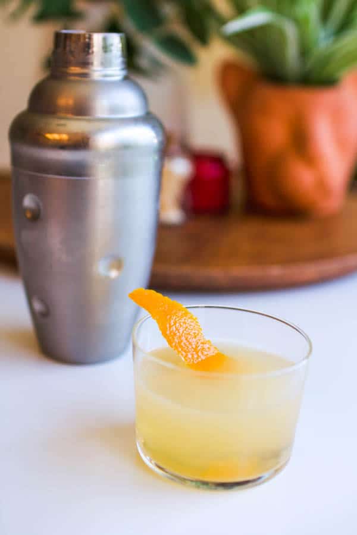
Give your best guess for how wide the red glass object is.
(A) 1.5 in
(B) 0.8 in
(C) 2.6 in
(D) 4.8 in
-> (A)
Give your best guess for how wide the stemless glass is.
(A) 5.8 in
(B) 3.9 in
(C) 13.0 in
(D) 8.7 in
-> (B)
Give your best guess for how wide the stainless steel cocktail shaker seen at (85, 197) is.
(A) 5.7 in
(B) 3.2 in
(C) 17.6 in
(D) 10.0 in
-> (B)
Give your best guess for how wide the orange peel garnish is.
-> 0.8 in
From the image, estimate how long the red glass object really is.
(A) 2.2 in
(B) 3.8 in
-> (A)
how far is the shaker lid seen at (88, 53) from the stainless steel cocktail shaker seen at (85, 197) in real life
(A) 5.5 in
(B) 3.2 in
(C) 1.0 in
(D) 1.8 in
-> (B)
Figure out whether the stemless glass or the shaker lid is nearer the camera.
(A) the stemless glass
(B) the shaker lid
-> (A)
The stainless steel cocktail shaker seen at (85, 197), length end to end?
(A) 13.1 in
(B) 7.4 in
-> (B)
